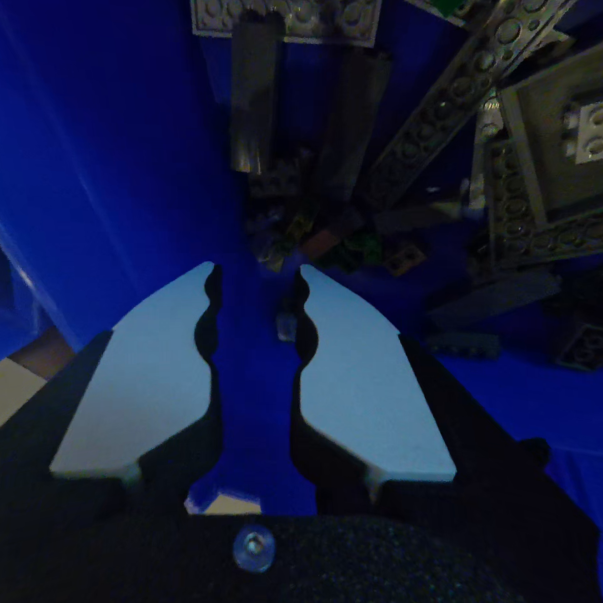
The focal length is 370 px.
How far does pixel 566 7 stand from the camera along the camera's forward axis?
0.332 ft

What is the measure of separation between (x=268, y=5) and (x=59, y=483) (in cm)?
14.5

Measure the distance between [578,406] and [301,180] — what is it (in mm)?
146

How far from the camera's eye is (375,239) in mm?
162

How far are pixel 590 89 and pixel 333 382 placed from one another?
0.366 feet

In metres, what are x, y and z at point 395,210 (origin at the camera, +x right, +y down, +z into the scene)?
(0.037, -0.037, 0.151)

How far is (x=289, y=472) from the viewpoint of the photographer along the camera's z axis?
0.148 metres

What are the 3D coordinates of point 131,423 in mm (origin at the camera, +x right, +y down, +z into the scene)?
(-33, 23, 67)

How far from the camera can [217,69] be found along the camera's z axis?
138mm

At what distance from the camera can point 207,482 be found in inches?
5.74

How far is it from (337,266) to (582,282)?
3.77 inches

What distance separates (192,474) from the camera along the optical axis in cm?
7.1

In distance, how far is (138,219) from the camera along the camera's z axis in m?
0.115

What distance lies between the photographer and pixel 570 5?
0.101m

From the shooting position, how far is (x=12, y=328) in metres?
0.189

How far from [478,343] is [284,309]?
3.68 inches

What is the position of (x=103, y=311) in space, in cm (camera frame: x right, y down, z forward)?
(-6.1, 0.3, 10.6)
